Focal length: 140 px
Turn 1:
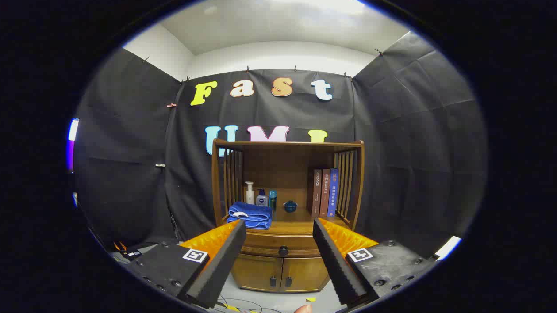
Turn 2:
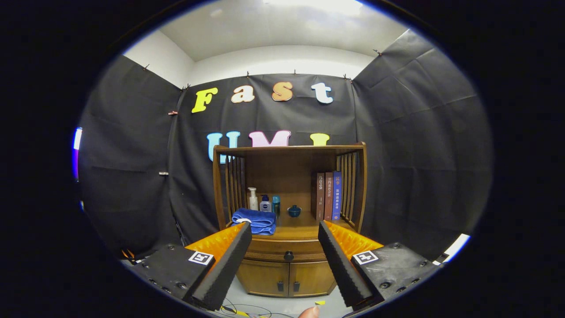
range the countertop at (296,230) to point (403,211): 77 cm.
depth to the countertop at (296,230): 55 cm.
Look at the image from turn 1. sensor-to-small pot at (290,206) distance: 70 cm.
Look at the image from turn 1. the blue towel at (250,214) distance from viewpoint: 54 cm.
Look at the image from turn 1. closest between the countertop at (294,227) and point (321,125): The countertop at (294,227).
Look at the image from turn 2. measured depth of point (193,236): 107 cm.
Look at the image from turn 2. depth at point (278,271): 46 cm.
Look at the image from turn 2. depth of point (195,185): 112 cm.
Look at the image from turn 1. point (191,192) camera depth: 113 cm.
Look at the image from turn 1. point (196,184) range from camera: 114 cm.
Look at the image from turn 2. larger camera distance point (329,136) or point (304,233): Point (329,136).
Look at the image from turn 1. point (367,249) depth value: 6 cm.
